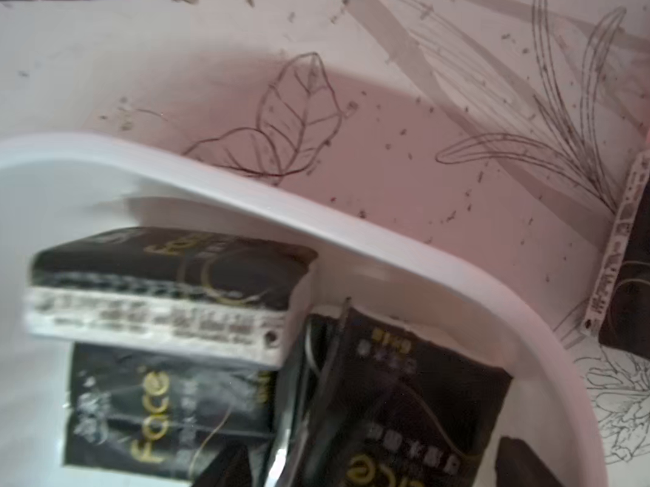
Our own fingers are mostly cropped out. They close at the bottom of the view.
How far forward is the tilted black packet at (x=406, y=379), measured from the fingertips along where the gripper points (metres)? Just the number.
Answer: 0.012
